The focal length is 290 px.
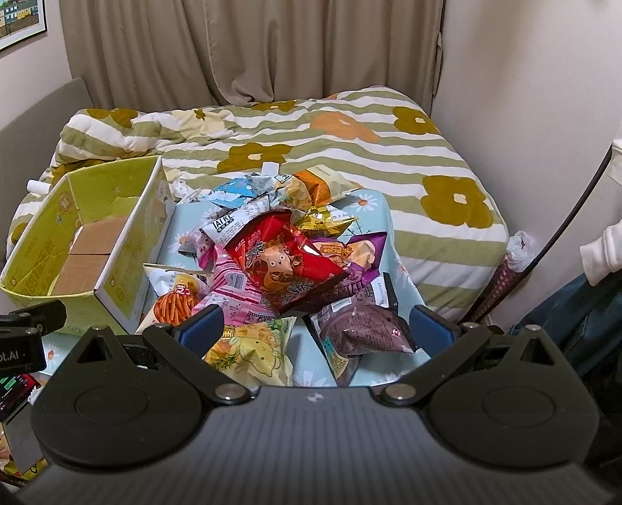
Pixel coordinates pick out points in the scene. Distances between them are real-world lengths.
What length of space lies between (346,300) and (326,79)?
1523mm

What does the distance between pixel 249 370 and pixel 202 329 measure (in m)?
0.190

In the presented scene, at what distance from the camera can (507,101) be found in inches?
33.98

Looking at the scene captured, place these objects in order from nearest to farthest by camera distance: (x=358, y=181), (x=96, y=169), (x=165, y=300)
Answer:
(x=165, y=300) < (x=96, y=169) < (x=358, y=181)

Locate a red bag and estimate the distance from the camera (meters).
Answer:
(284, 260), 0.318 meters

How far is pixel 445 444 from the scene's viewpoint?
0.127 ft

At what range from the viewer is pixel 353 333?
11.55 inches

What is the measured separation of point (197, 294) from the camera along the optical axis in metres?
0.346

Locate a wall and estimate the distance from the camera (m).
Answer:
(525, 97), 0.757 m

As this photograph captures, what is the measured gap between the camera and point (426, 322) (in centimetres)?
11.1

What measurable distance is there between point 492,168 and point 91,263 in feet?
4.518

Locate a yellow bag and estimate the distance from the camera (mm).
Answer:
(253,346), 270 mm

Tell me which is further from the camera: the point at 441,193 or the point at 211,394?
the point at 441,193

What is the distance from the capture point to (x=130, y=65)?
48.59 inches

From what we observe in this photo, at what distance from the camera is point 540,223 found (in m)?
0.782

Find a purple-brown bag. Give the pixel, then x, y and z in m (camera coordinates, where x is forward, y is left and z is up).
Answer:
(362,330), at (0.293, -0.051, -0.097)

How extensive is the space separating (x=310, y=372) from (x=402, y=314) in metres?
0.142

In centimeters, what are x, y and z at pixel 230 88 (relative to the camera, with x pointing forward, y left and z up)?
(136.5, 44.7, 80.4)

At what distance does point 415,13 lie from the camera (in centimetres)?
114.9

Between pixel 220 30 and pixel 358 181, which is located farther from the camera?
pixel 220 30

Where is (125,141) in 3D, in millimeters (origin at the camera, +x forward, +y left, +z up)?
(970, 783, 404)
